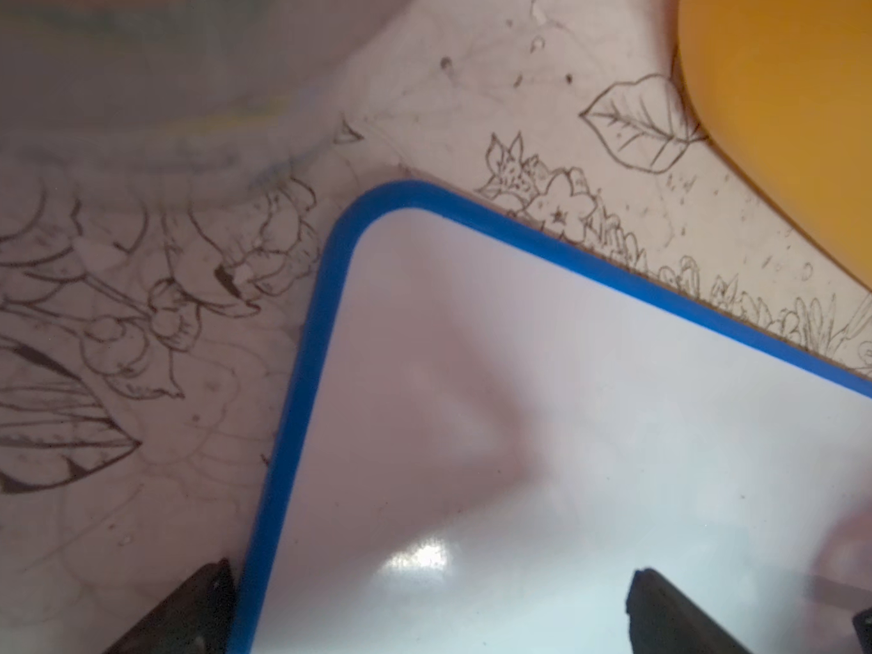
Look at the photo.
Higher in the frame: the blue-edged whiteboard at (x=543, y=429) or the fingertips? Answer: the blue-edged whiteboard at (x=543, y=429)
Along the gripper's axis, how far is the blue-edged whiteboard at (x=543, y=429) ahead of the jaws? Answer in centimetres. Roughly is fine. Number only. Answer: 3
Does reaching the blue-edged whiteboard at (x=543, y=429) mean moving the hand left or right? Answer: right
